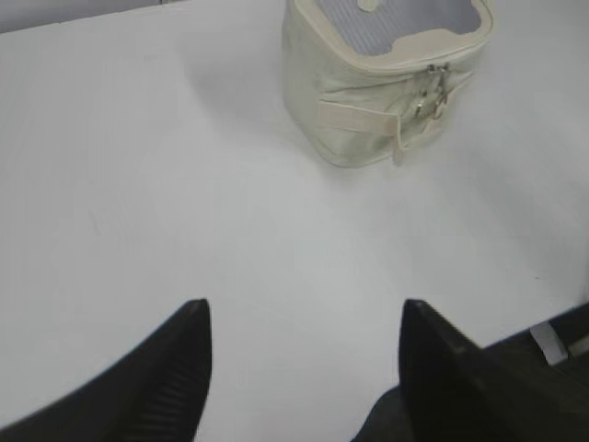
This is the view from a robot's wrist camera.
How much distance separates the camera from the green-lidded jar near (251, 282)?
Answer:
There isn't a green-lidded jar in this view.
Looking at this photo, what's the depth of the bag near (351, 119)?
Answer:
The bag near (351, 119) sits about 43.0 centimetres away.
